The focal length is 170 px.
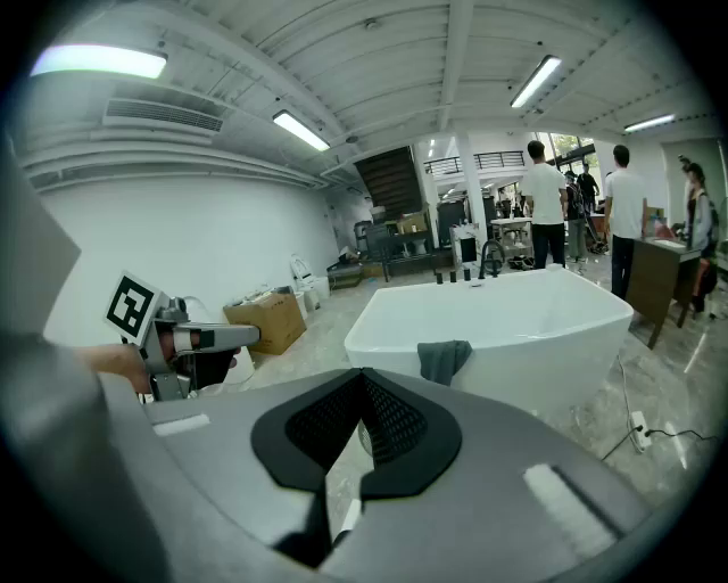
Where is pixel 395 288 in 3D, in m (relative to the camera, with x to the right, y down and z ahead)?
(0.224, 0.029, 1.277)

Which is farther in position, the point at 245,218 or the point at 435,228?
the point at 435,228

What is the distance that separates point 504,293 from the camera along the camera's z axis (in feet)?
3.07

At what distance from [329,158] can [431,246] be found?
2.67 m

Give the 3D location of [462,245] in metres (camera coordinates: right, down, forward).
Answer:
(1.640, -0.666, 2.649)

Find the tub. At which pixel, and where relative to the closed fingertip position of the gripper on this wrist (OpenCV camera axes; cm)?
(523,319), offset (107.4, 18.1, 79.8)

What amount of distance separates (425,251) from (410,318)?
2563 millimetres

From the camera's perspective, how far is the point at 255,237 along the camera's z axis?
7.653ft

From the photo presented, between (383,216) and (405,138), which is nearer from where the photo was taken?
(405,138)

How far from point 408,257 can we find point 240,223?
2.89 metres

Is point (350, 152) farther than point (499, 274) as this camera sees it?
Yes

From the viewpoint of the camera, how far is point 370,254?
3817mm

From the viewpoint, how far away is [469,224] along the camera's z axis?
254.6cm

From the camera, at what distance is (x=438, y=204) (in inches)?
123.25

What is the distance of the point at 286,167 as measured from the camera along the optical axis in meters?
2.41

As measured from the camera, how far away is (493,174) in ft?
17.76

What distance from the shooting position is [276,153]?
228.8cm

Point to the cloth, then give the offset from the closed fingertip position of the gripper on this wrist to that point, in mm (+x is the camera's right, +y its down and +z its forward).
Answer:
[443,359], offset (286, 215, 452)

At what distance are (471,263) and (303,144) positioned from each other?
3490 mm
